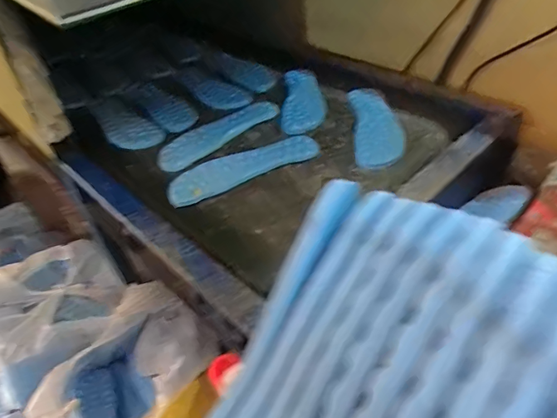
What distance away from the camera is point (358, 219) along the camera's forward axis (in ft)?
0.75

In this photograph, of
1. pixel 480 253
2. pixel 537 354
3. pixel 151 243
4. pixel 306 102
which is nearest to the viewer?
pixel 537 354

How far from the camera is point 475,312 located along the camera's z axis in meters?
0.16

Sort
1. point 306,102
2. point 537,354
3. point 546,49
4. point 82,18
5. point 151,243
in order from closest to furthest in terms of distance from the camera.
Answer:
1. point 537,354
2. point 82,18
3. point 151,243
4. point 546,49
5. point 306,102

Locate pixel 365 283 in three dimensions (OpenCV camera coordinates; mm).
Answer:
(40, 35, 204)

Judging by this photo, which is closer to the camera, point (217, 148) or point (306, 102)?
point (217, 148)

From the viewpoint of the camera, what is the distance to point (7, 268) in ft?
3.17

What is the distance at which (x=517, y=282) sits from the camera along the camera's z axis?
160mm

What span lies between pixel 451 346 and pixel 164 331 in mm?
893

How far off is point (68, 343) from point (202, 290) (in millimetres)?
481

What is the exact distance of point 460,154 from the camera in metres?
0.67

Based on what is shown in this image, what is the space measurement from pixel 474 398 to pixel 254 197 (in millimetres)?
524

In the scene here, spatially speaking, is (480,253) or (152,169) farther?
(152,169)

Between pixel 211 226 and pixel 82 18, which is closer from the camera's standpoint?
pixel 82 18

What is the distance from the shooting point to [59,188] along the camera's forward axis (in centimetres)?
158.1

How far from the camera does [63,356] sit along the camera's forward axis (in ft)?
2.76

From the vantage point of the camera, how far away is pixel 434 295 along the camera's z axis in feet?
0.58

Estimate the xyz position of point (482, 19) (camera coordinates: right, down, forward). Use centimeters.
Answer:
(33.9, -31.5, 73.0)

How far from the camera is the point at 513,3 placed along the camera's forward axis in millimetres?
677

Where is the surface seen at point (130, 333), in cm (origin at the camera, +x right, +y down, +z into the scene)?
(-32.0, 27.0, 94.9)

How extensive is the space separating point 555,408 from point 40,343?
93.0 cm

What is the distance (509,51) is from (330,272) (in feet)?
2.28

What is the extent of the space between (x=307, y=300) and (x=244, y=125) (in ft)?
2.02
